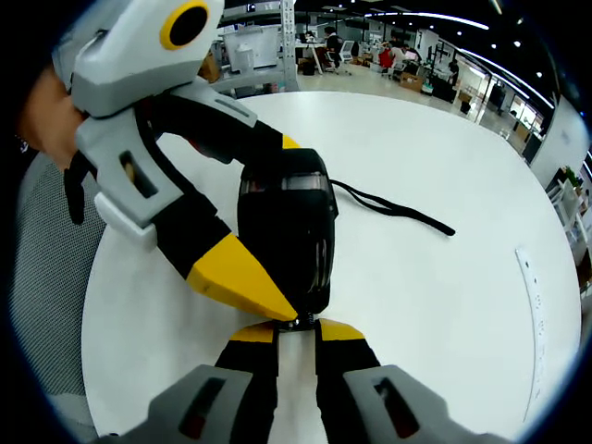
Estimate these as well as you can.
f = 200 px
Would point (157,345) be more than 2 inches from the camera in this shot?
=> Yes.
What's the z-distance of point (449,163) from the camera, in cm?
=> Around 23 centimeters.
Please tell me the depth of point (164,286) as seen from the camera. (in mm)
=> Around 138 millimeters.
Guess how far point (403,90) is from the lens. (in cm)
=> Around 274 centimeters.
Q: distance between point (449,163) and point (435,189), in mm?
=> Around 93 millimeters.
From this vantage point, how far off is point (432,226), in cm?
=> Around 16 centimeters.
